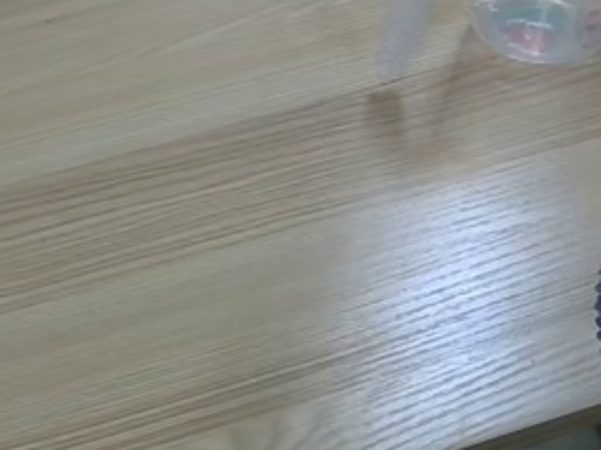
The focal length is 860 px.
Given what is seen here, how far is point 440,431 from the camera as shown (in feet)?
1.045

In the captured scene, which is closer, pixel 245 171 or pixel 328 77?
pixel 245 171

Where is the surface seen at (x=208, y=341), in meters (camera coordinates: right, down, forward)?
(-0.038, 0.048, 0.347)

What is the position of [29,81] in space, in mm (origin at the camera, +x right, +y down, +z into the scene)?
(-152, -81, 469)

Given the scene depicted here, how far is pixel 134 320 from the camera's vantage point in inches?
14.01

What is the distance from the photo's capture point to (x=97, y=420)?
324mm

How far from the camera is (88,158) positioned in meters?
0.424

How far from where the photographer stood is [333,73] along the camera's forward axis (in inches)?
18.17

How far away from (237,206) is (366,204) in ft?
0.192

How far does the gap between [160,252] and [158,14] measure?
7.46 inches

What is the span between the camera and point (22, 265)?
1.239ft

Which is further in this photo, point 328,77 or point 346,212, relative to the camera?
point 328,77

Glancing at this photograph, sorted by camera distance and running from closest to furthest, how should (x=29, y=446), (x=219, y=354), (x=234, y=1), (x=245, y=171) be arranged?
(x=29, y=446), (x=219, y=354), (x=245, y=171), (x=234, y=1)

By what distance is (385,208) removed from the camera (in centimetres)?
39.3

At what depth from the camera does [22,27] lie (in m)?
0.507

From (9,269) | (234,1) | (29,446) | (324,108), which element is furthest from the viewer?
(234,1)

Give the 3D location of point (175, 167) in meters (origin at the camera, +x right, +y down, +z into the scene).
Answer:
(-0.061, -0.028, 0.418)

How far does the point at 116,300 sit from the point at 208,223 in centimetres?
5.7

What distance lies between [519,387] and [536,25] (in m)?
0.195

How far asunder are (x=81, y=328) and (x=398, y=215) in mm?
148

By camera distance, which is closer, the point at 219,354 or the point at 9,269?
the point at 219,354

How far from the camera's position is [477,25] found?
1.517ft

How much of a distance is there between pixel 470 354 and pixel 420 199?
8.4 centimetres
